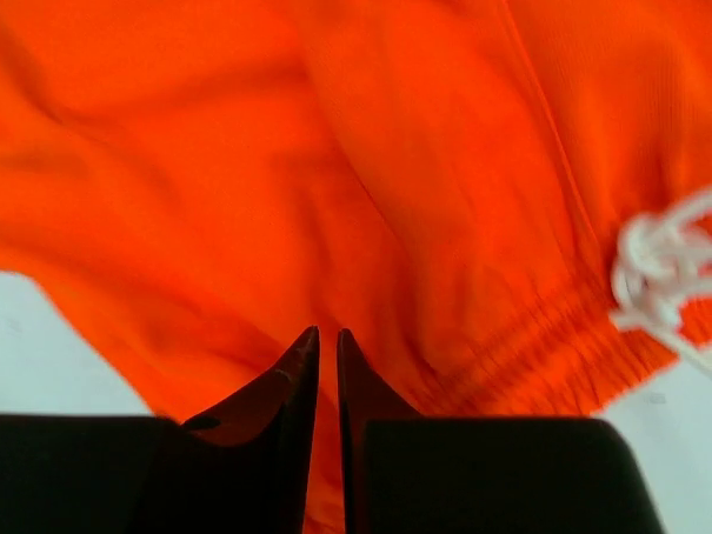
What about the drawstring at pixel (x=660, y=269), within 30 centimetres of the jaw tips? Yes
